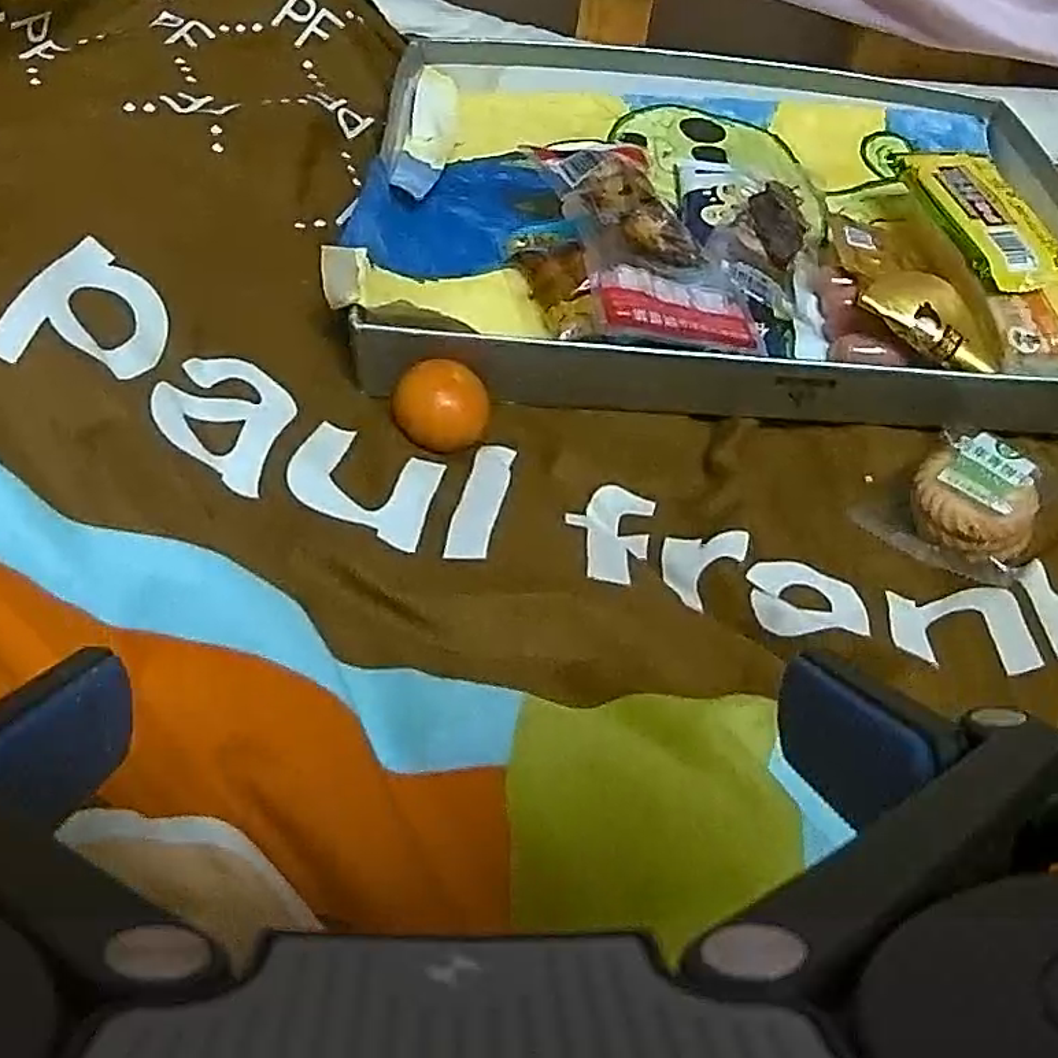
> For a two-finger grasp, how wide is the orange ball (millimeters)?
approximately 33 mm
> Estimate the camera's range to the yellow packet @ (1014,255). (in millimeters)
approximately 387 mm
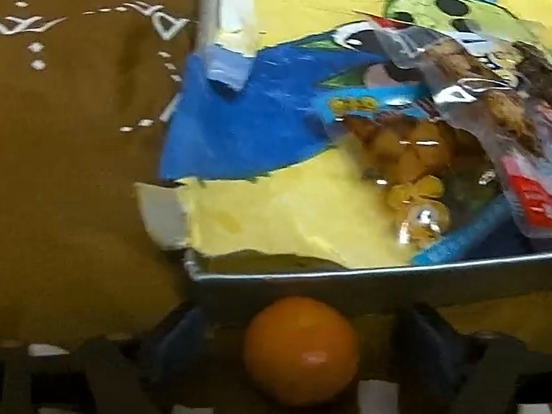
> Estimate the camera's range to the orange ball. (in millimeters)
approximately 126 mm
